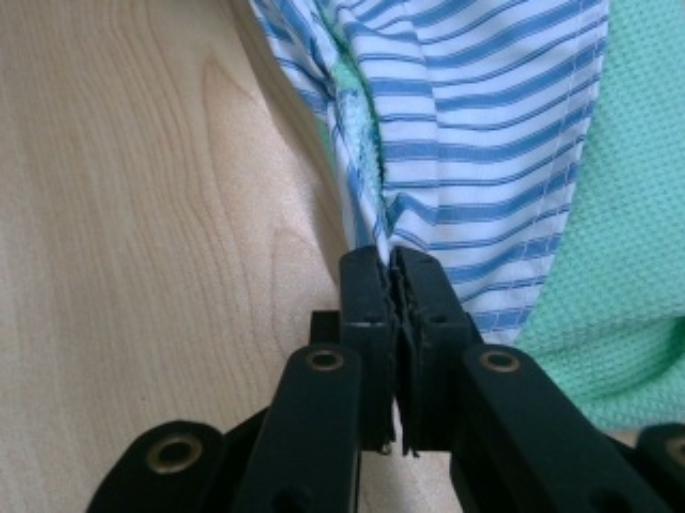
For this image, determine the depth of the spot at [215, 37]. (in mm) Format: JSON
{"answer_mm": 142}
Quick one: depth of the spot at [382, 238] in mm? Format: JSON
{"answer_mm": 95}
Checking: how far is the spot at [339, 172] from my camera right now in mm? Format: JSON
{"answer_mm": 97}
